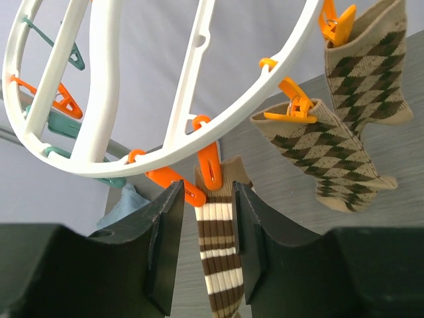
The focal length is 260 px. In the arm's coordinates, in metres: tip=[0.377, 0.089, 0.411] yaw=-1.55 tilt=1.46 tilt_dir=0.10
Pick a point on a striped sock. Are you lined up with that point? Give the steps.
Striped sock: at (215, 265)
Going straight down, the gripper lands at: (354, 273)
Offset right in the picture ≈ -0.049 m
Offset up in the picture ≈ -0.026 m, ignoring height (the point only appears above the landing spot because of the viewpoint)
Picture right, in the arm's axes = (cos(yaw), sin(yaw)) = (cos(-1.55), sin(-1.55)) = (0.021, -1.000)
Picture up, in the arm's axes = (-sin(yaw), cos(yaw)) = (1.000, 0.021)
Move = offset right × picture right + offset up × picture up = -0.049 × (0.021, -1.000) + (-0.026) × (1.000, 0.021) = (-0.027, 0.048) m
Goal = tip + move = (0.377, 0.089) + (-0.027, 0.048) = (0.350, 0.137) m
Length of the move = √((-0.027)² + 0.048²) = 0.055 m
Lined up (within 0.02 m)? 0.055 ≥ 0.02, so no
